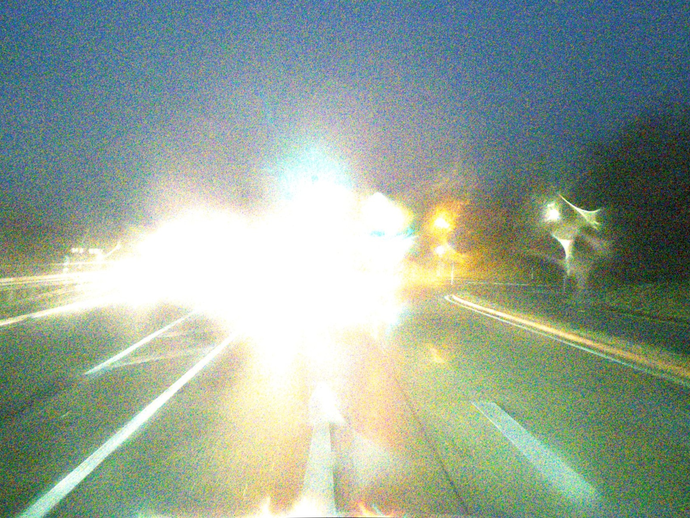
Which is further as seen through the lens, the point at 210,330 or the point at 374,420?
the point at 210,330

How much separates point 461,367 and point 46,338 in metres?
7.38

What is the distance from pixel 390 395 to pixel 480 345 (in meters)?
4.78

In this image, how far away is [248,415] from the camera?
7.16m

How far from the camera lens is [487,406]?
735cm

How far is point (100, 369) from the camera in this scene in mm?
9505

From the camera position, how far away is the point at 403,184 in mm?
43725

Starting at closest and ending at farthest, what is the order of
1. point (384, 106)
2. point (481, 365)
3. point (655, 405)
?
point (655, 405)
point (481, 365)
point (384, 106)

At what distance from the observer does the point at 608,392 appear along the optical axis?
8.29 metres

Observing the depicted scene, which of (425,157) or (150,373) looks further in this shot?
(425,157)

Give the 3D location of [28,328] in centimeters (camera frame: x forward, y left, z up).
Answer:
(1350, 614, -129)

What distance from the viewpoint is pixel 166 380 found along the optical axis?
847 centimetres

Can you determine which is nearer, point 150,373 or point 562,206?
point 150,373

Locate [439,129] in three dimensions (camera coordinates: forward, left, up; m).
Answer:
(42.98, -5.83, 7.61)

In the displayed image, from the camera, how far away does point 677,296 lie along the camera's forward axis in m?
22.0

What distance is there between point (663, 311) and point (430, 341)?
1095cm

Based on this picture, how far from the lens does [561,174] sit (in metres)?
34.2

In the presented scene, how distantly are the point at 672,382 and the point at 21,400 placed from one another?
25.6 ft

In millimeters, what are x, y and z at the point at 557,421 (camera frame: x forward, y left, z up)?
(6780, -2063, -1505)

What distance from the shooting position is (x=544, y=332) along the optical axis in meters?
15.0

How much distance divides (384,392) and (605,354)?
17.6 ft

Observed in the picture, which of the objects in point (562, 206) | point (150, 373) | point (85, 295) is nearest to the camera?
point (150, 373)

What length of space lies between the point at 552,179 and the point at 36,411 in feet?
102
